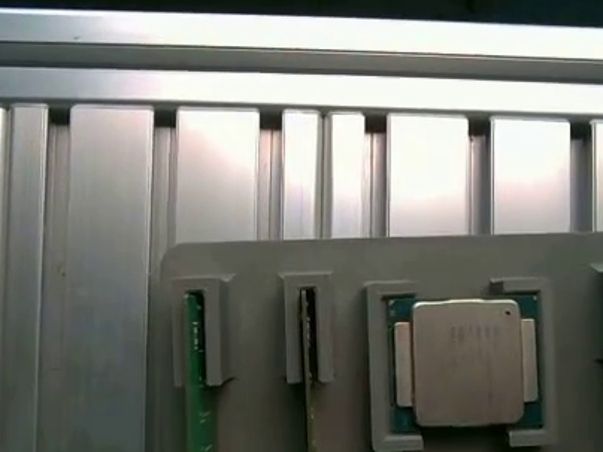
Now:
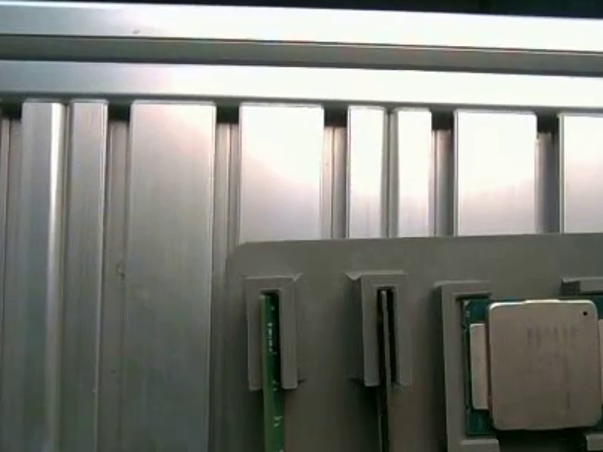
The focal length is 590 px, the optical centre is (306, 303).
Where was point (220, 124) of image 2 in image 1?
[158, 127]
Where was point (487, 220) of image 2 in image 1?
[418, 220]
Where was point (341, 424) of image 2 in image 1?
[271, 420]
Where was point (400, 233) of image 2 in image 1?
[333, 233]
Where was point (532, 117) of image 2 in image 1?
[463, 120]
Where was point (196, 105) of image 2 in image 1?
[134, 109]
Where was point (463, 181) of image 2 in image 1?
[395, 182]
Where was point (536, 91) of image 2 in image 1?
[467, 95]
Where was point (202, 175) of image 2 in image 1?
[139, 177]
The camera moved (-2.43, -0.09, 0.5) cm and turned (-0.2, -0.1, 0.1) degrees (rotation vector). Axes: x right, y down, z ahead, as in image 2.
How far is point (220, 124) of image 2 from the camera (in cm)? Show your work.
Same point in image 1: (158, 127)
Lens distortion: small
Corrected for the turn = (158, 127) rotated by (0.2, 0.1, -0.1) degrees = (159, 125)
Parallax in x = 159 - 220 = -61 px
Pixels from centre = 159 - 306 = -147 px
Depth = (focal length × move right - pixels from centre × move ahead) / parallax = (590 × (-2.43) - (-147) × 0.5) / (-61) = (-1433.7 - (-73.5)) / (-61) = -1360.2 / (-61) = 22.3 cm
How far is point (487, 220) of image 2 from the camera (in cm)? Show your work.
Same point in image 1: (418, 220)
Lens distortion: small
Corrected for the turn = (418, 220) rotated by (0.2, 0.1, -0.1) degrees = (419, 218)
Parallax in x = 419 - 487 = -68 px
Pixels from centre = 419 - 306 = 113 px
Depth = (focal length × move right - pixels from centre × move ahead) / parallax = (590 × (-2.43) - 113 × 0.5) / (-68) = (-1433.7 - 56.5) / (-68) = -1490.2 / (-68) = 21.9 cm
